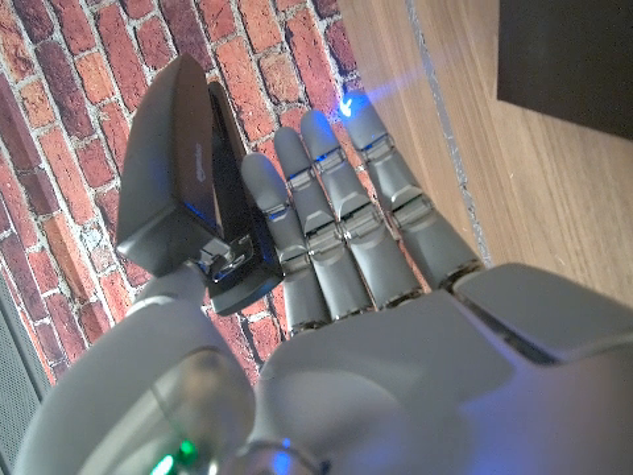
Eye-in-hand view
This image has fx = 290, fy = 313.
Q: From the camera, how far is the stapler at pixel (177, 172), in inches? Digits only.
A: 3.6
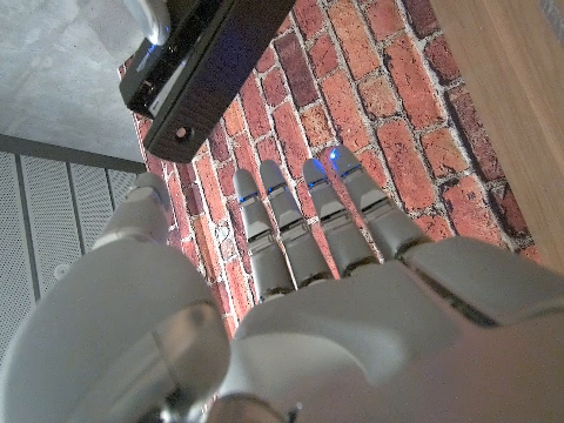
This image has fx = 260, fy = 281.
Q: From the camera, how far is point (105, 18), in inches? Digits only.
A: 31.9
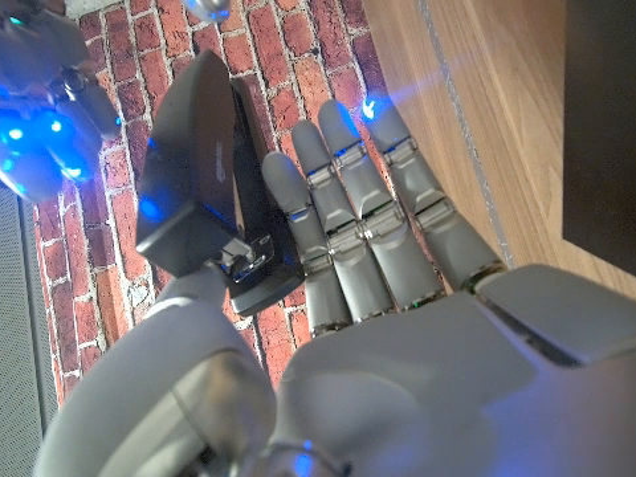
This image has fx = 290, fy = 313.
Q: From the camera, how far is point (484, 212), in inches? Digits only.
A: 12.8
